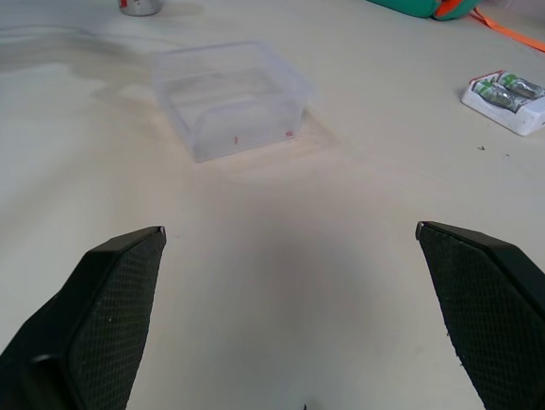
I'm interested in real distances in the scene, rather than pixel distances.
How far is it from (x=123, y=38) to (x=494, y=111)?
1.306ft

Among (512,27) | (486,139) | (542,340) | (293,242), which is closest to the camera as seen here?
(542,340)

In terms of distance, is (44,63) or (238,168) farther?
(44,63)

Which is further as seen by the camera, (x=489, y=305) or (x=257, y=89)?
(x=257, y=89)

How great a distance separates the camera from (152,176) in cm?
25.7

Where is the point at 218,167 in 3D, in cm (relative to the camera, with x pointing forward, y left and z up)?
(27.4, 4.0, 2.7)

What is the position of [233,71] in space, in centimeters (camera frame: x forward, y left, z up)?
(37.7, 4.0, 13.6)

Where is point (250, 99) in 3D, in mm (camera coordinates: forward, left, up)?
(346, 21, 98)

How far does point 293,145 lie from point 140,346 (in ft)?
0.796

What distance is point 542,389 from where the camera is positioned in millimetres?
60

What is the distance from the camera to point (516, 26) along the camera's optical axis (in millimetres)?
575

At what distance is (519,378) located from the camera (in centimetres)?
6.5

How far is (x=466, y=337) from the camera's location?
80 mm

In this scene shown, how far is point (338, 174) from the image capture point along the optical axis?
284mm

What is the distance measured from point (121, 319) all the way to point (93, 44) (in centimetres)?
40.7

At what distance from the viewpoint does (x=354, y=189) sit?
0.273 meters

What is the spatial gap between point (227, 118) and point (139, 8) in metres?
0.302

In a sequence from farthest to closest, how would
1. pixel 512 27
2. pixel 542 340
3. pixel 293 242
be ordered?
pixel 512 27 → pixel 293 242 → pixel 542 340

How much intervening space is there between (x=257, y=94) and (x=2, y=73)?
233 millimetres

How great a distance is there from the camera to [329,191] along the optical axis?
0.269 meters

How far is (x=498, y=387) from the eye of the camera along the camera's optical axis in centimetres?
7.0

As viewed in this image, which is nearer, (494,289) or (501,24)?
(494,289)

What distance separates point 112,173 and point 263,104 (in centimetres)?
11.6
